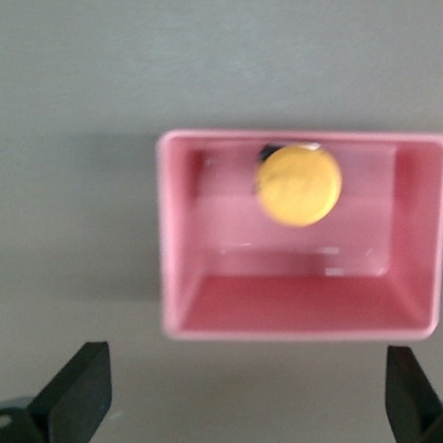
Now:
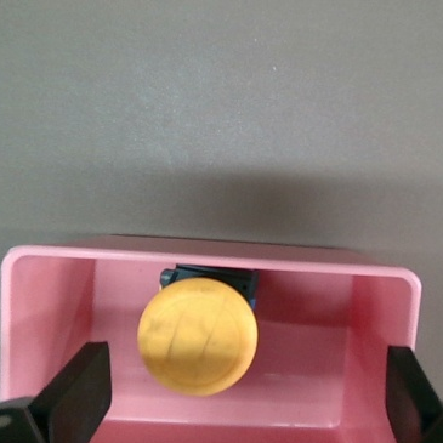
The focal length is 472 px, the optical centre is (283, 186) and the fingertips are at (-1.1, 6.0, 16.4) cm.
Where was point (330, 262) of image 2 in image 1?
[380, 132]
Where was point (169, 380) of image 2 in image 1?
[282, 213]
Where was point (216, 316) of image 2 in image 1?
[314, 167]
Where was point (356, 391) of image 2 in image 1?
[400, 243]
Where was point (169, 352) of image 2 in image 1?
[282, 193]
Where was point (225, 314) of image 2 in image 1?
[319, 166]
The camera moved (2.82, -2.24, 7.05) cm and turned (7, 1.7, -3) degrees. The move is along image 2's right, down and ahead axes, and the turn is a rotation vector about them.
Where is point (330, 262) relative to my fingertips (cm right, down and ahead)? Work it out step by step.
In image 1: (380, 132)
Lens distortion: small
Without the rotation = (380, 132) rotated by (-7, -1.7, 3) degrees = (366, 195)
Shift in y = 195 - 262 = -67 px
Pixels from centre = 195 - 186 = 9 px
Depth = (focal length × move down - pixels from centre × move ahead) / shift = (472 × (-2.24) - 9 × 7.05) / (-67) = (-1057.28 - 63.45) / (-67) = -1120.73 / (-67) = 16.7 cm
Right of the camera = (x - centre x) × depth / focal length = (330 - 283) × 16.7 / 472 = 1.7 cm
Down from the camera = (y - centre y) × depth / focal length = (262 - 186) × 16.7 / 472 = 2.7 cm
Offset = (right, down, depth) - fingertips = (1.7, 2.7, 16.7) - (-1.1, 6.0, 16.4) = (2.8, -3.3, 0.3) cm
Would closing now pinch that exact spot? no
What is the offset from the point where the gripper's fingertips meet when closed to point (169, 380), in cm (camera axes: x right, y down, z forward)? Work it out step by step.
In image 1: (282, 213)
Lens distortion: small
Without the rotation = (282, 213) rotated by (-7, -1.7, 3) degrees = (265, 271)
Shift in y = 271 - 380 = -109 px
Pixels from centre = 271 - 186 = 85 px
Depth = (focal length × move down - pixels from centre × move ahead) / shift = (472 × (-2.24) - 85 × 7.05) / (-109) = (-1057.28 - 599.25) / (-109) = -1656.53 / (-109) = 15.2 cm
Right of the camera = (x - centre x) × depth / focal length = (169 - 283) × 15.2 / 472 = -3.7 cm
Down from the camera = (y - centre y) × depth / focal length = (380 - 186) × 15.2 / 472 = 6.2 cm
Offset = (right, down, depth) - fingertips = (-3.7, 6.2, 15.2) - (-1.1, 6.0, 16.4) = (-2.6, 0.2, -1.2) cm
Would closing now pinch that exact spot? maybe
